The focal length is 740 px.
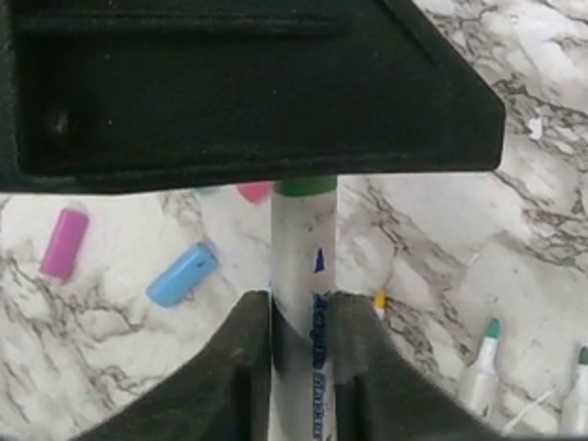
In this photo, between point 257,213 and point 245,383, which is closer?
point 245,383

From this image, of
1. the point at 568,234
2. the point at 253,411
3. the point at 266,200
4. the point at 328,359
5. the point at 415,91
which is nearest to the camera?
the point at 253,411

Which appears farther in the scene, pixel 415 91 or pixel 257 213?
pixel 257 213

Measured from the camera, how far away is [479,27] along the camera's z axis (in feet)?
0.977

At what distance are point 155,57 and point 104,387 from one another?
0.804 feet

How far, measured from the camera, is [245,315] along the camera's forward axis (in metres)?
0.127

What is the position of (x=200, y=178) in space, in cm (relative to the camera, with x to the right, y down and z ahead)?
(-1.4, -0.7, 11.6)

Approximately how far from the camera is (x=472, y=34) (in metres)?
0.299

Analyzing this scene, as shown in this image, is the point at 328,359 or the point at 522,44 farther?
the point at 522,44

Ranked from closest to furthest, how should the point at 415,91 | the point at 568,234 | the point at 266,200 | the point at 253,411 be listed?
the point at 253,411, the point at 415,91, the point at 568,234, the point at 266,200

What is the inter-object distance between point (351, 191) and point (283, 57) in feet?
0.627

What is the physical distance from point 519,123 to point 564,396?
0.346ft

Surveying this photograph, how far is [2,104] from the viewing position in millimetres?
101

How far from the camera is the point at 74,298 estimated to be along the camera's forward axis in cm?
34.0

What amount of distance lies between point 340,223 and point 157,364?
0.327 ft

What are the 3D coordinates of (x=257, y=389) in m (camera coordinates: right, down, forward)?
(-0.005, 0.023, 0.104)

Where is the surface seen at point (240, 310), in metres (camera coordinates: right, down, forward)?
(-0.009, 0.016, 0.132)

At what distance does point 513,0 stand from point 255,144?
8.42 inches

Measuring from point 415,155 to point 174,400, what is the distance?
0.190 feet

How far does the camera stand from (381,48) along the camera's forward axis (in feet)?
0.389

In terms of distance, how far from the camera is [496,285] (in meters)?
0.281

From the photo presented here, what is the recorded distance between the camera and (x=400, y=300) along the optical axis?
0.292 meters

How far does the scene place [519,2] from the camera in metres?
0.294
